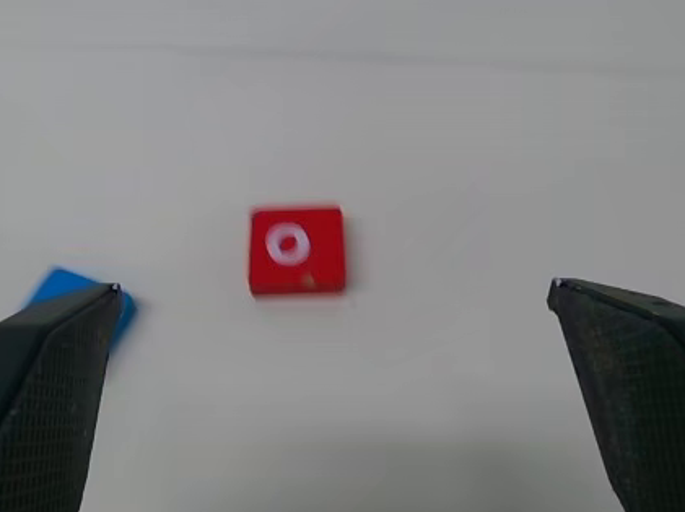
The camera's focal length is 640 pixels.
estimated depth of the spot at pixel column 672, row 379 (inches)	3.1
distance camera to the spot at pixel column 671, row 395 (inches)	3.1
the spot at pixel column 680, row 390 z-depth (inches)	3.0
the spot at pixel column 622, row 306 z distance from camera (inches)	3.5
